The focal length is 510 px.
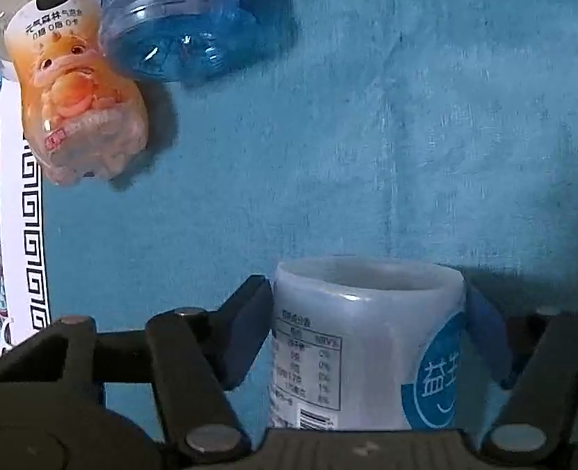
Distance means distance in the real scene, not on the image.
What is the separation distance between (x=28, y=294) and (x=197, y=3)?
245mm

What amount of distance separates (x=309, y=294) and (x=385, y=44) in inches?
4.20

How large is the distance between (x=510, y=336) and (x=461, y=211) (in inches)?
3.30

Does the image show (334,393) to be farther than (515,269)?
No

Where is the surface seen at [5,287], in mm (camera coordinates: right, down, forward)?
(-209, 44, 340)

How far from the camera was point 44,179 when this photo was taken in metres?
0.298

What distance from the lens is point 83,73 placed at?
205 millimetres

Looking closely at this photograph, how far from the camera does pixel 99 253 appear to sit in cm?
27.3

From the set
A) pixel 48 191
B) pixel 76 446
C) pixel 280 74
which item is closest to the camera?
pixel 76 446

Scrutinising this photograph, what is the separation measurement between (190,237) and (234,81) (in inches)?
2.89

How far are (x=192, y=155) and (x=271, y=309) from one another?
119 millimetres

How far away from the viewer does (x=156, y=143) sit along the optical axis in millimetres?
244

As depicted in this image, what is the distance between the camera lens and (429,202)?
17.9 centimetres

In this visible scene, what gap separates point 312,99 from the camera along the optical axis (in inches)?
7.84

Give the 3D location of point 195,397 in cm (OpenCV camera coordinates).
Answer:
(-1.4, 2.4, 7.3)

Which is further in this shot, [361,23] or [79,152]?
[79,152]

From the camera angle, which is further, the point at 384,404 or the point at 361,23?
the point at 361,23

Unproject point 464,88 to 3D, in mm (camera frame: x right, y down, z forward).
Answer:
(61, -51, 168)

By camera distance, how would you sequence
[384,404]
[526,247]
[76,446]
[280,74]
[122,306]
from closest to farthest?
1. [76,446]
2. [384,404]
3. [526,247]
4. [280,74]
5. [122,306]

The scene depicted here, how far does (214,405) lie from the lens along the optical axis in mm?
71

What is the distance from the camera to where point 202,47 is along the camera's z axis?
195 millimetres

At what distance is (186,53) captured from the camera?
19.8 centimetres

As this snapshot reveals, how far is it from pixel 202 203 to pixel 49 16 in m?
0.117
